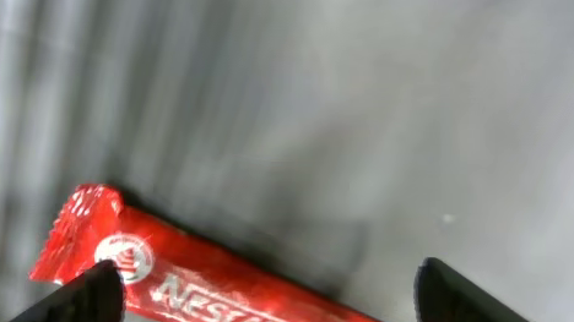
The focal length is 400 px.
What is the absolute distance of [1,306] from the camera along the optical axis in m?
0.118

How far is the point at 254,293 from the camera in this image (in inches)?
4.73

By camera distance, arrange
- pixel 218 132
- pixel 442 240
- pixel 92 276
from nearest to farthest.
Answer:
pixel 92 276
pixel 218 132
pixel 442 240

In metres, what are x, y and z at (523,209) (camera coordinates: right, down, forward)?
(0.074, 0.015, 0.128)

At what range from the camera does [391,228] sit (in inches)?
4.90

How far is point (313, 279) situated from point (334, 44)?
0.073 m

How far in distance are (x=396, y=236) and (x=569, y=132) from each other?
0.059 metres

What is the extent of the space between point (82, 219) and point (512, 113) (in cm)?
12.3

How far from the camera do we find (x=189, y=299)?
4.54 inches

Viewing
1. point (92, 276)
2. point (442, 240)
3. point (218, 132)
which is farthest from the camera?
point (442, 240)

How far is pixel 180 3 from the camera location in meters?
0.091

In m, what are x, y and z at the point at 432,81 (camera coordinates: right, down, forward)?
(0.039, -0.022, 0.107)

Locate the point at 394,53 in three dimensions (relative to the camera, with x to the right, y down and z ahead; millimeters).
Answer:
(28, -28, 103)

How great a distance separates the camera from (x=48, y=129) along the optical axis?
3.89 inches

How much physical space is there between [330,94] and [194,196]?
47 millimetres

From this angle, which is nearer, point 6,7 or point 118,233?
point 6,7

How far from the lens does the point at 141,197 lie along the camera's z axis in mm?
110

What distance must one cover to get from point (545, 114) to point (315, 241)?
76 mm

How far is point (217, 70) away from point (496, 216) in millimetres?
96

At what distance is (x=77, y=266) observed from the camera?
0.108 meters

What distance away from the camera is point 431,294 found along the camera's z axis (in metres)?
0.088

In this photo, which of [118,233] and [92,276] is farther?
[118,233]
